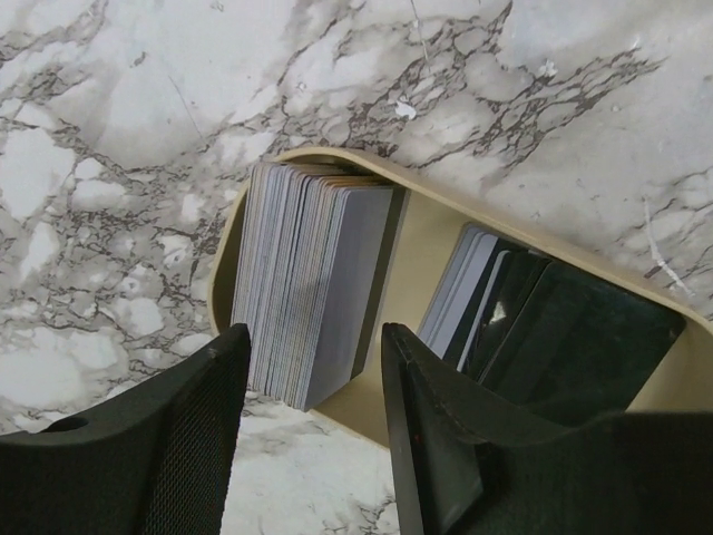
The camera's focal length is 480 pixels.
Q: how far away is the spot at pixel (x=601, y=106) from the camera in this shot
Measure in cm. Just the number.
A: 18.5
Q: how far away is the spot at pixel (x=554, y=133) from the camera in this shot
Measure in cm. Just the number.
A: 19.0
Q: how far away is the spot at pixel (x=523, y=44) from the camera in this shot
Measure in cm. Just the number.
A: 18.5
Q: how far away is the spot at pixel (x=377, y=116) from the camera in this shot
Measure in cm. Just the number.
A: 20.4
Q: how far away is the spot at pixel (x=44, y=304) from the camera in this shot
Measure in cm. Just the number.
A: 27.2
